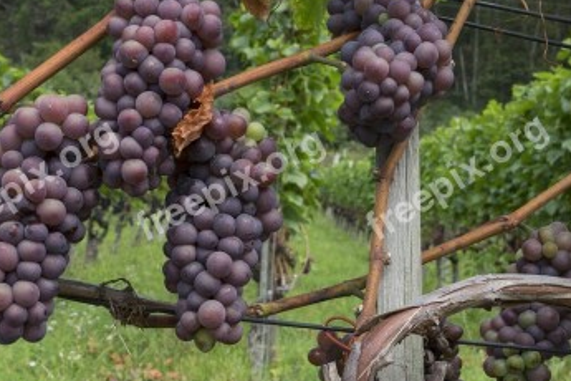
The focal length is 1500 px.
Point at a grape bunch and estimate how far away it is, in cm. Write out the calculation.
Position in the image: (32, 214)
Endpoints: (2, 343), (62, 98)
Size in the image = sqrt((62 - 2)^2 + (343 - 98)^2) = 252 px
Real size: about 14.5 cm
Distance = focal length * real size / size in the image = 1500 * 14.5 / 252 = 86.3 cm
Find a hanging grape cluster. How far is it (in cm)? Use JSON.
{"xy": [154, 63], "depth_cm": 87.5}
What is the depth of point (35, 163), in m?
0.873
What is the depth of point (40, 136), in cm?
87.0
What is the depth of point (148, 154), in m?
0.879
